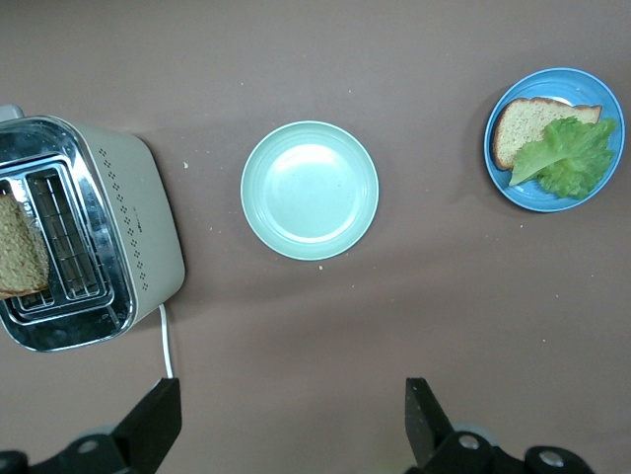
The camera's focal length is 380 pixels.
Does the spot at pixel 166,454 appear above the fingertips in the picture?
no
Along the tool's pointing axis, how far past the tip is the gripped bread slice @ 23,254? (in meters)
about 0.240 m
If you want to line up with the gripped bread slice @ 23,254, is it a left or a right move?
left
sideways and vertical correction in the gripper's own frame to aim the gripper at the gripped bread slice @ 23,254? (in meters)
left by 0.304 m; up by 0.027 m
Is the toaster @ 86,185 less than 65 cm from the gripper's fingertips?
yes
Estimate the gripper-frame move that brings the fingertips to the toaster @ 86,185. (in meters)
left by 0.231 m; up by 0.100 m; forward by 0.237 m
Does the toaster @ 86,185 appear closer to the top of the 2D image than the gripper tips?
yes
